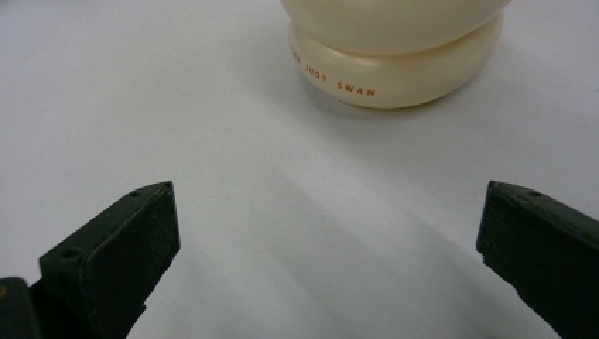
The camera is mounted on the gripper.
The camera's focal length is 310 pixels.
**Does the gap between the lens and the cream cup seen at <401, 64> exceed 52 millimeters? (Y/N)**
Y

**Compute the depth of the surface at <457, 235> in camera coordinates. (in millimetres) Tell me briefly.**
The z-distance from the camera to the surface at <457, 235> is 118 millimeters.

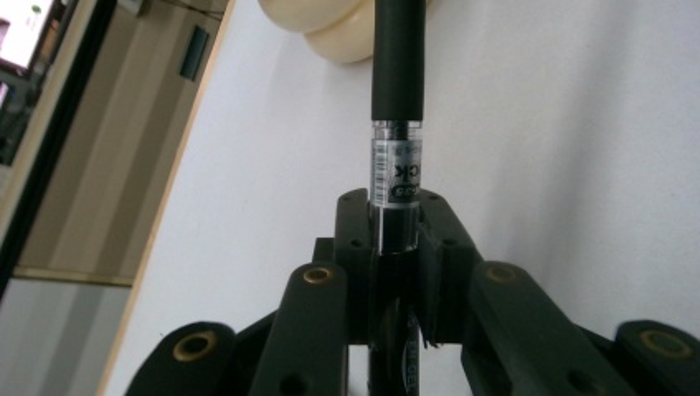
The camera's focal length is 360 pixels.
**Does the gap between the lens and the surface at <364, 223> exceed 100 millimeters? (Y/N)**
N

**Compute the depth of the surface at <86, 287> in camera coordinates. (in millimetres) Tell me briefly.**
The z-distance from the camera to the surface at <86, 287> is 1233 millimeters.

